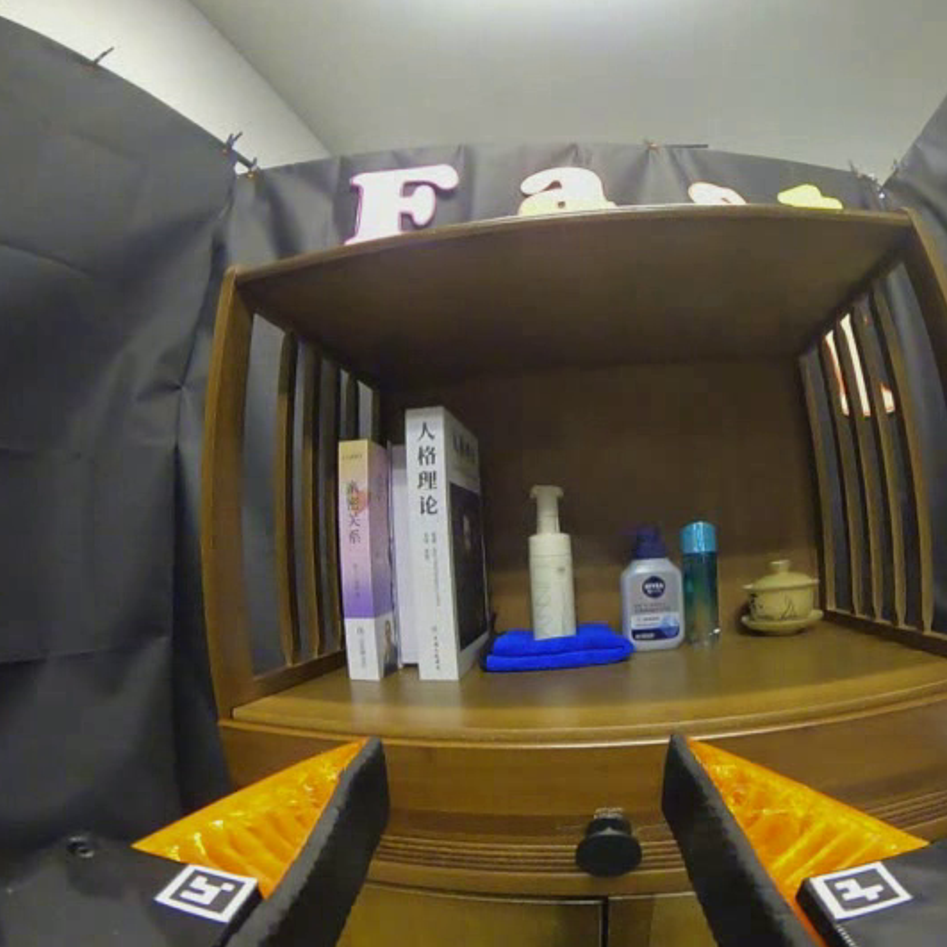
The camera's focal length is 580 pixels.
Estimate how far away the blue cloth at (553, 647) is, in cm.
52.2
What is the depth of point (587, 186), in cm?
118.7
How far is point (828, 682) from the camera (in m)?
0.36
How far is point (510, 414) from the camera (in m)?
0.71
